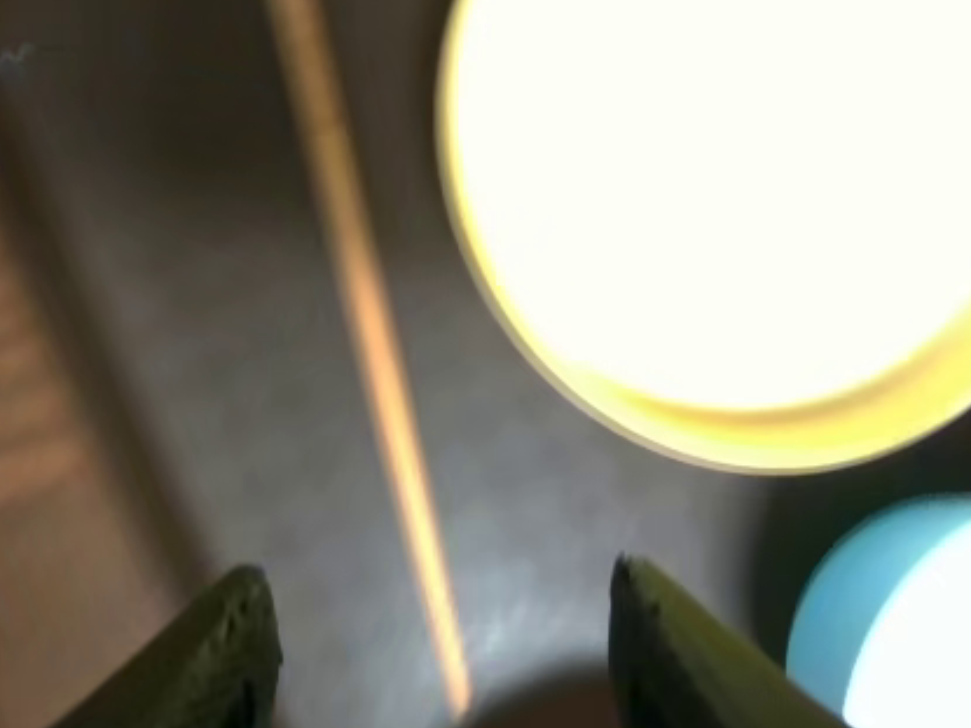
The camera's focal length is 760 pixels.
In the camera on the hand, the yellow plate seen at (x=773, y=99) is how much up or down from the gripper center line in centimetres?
up by 3.7
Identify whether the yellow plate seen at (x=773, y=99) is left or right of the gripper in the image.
right
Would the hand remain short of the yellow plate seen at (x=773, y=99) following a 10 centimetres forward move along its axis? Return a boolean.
True
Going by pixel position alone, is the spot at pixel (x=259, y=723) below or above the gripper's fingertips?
Below
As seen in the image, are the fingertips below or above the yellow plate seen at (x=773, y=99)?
Below
